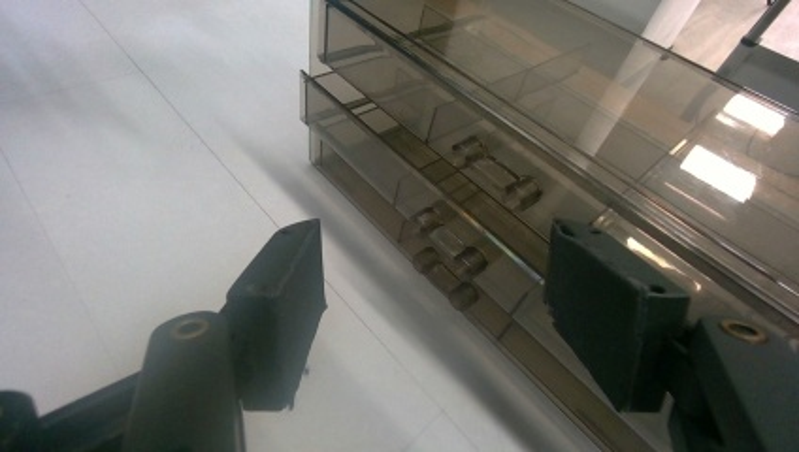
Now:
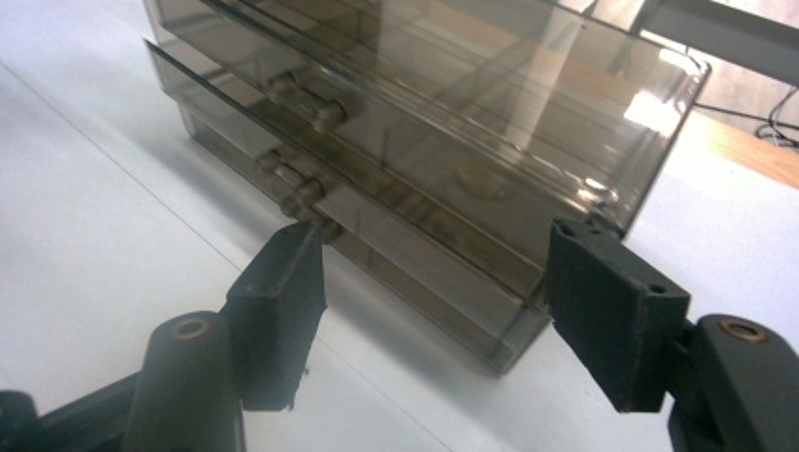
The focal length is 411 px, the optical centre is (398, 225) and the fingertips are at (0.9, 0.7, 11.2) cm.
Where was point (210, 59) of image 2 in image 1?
[356, 90]
